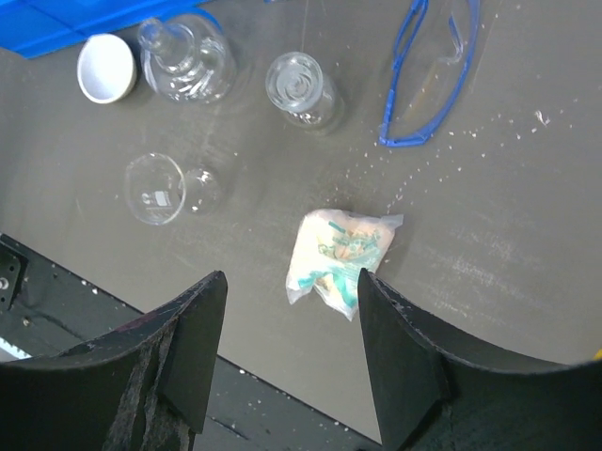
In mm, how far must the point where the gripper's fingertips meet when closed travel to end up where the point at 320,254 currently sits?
151

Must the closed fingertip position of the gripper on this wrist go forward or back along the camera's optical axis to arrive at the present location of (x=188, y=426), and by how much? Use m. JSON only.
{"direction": "back", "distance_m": 0.052}

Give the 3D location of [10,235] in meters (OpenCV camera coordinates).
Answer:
(-0.340, 0.008, 0.427)

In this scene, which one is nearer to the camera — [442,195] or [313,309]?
[442,195]

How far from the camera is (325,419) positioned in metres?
0.345

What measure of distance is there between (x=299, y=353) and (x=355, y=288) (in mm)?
96

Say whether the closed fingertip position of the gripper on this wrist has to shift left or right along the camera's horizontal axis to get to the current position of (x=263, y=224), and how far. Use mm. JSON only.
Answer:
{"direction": "left", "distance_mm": 31}

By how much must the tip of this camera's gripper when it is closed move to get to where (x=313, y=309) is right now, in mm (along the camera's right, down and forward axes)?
(16, 55, 193)

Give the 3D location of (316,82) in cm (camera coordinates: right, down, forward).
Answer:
(1.0, -9.6, 24.0)

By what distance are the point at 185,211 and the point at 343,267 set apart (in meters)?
0.175

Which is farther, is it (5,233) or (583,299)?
(5,233)

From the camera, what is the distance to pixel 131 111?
0.375 meters

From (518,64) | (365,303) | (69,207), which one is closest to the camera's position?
(365,303)

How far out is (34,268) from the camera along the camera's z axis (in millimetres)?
420

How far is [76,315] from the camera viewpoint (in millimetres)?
406

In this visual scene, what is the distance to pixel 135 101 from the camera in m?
0.373

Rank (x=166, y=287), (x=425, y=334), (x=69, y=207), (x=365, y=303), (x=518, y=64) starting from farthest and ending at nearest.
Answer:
(x=69, y=207) → (x=166, y=287) → (x=518, y=64) → (x=365, y=303) → (x=425, y=334)

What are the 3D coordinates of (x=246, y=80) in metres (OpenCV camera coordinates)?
(-0.050, -0.138, 0.342)

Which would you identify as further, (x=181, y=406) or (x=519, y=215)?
(x=519, y=215)

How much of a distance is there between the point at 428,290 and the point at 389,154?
121 millimetres

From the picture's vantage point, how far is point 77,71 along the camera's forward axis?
14.20 inches

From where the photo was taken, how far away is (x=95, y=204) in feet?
1.293

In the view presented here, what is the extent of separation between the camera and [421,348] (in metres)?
0.076

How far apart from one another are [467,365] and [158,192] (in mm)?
348

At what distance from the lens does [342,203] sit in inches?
12.95

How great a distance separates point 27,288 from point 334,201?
1.214 ft

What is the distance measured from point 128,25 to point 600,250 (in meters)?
0.471
